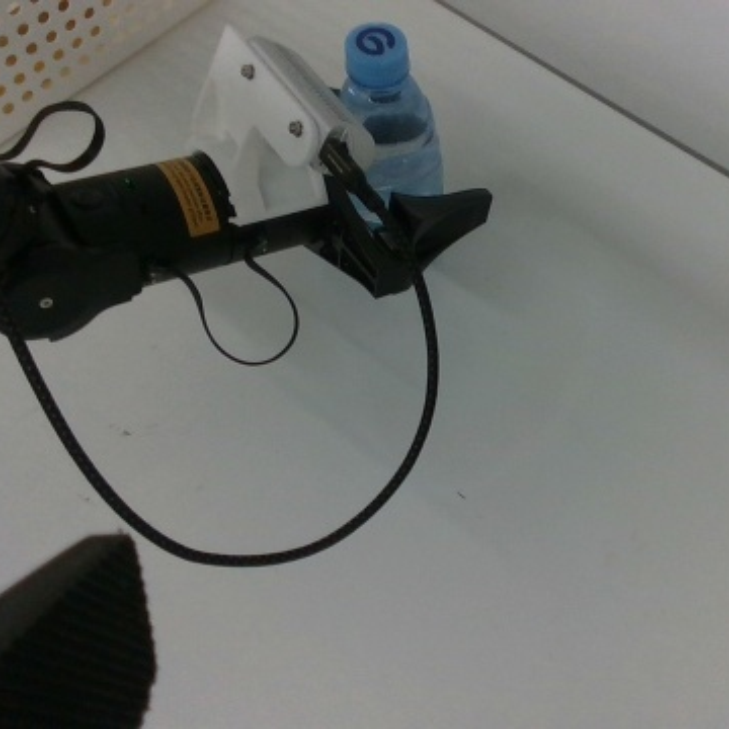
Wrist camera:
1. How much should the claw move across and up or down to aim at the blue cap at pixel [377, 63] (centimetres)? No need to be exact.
About 5 cm to the left and 6 cm up.
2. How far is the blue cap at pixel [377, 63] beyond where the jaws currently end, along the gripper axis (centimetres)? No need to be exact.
Around 36 cm to go.
